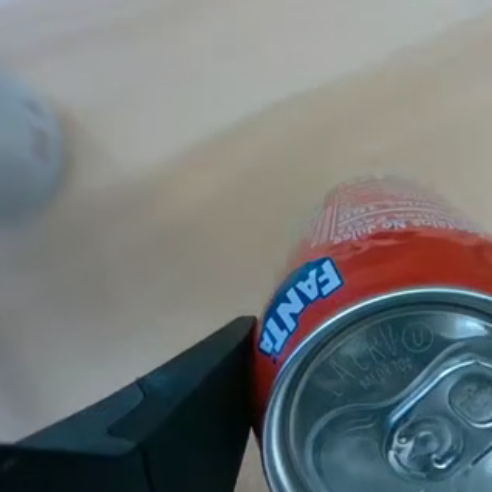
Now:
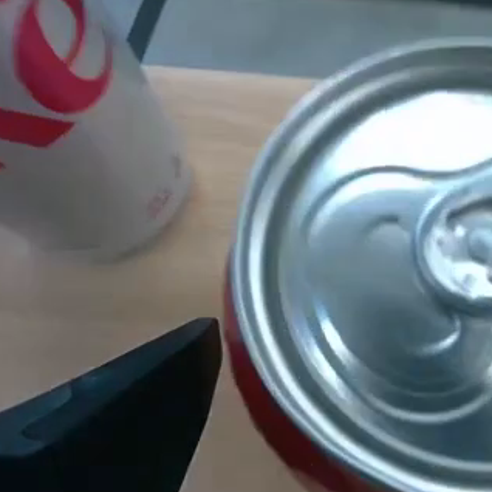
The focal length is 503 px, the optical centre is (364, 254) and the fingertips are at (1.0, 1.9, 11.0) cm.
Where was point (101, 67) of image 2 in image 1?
out of view
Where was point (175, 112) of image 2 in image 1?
out of view
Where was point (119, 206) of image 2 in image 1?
[16, 167]
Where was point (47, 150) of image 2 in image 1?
out of view
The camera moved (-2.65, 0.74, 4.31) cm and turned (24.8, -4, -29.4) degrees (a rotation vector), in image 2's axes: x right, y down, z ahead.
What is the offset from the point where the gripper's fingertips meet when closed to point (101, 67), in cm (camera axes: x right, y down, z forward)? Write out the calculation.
Same point in image 1: out of view, so can't triangulate
Estimated depth ≈ 12.1 cm
Right of the camera = (x − centre x) × depth / focal length = (101 − 364) × 12.1 / 503 = -6.3 cm
Down from the camera = (y − centre y) × depth / focal length = (67 − 254) × 12.1 / 503 = -4.5 cm
From the fingertips = (right, down, depth) − fingertips = (-6.3, -4.5, 12.1) − (1.0, 1.9, 11.0) = (-7.3, -6.4, 1.1) cm
Between the fingers? no
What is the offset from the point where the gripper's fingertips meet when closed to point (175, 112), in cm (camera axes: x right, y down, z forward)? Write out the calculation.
Same point in image 1: out of view, so can't triangulate
Estimated depth ≈ 20.4 cm
Right of the camera = (x − centre x) × depth / focal length = (175 − 364) × 20.4 / 503 = -7.7 cm
Down from the camera = (y − centre y) × depth / focal length = (112 − 254) × 20.4 / 503 = -5.8 cm
From the fingertips = (right, down, depth) − fingertips = (-7.7, -5.8, 20.4) − (1.0, 1.9, 11.0) = (-8.7, -7.7, 9.4) cm
Between the fingers? no
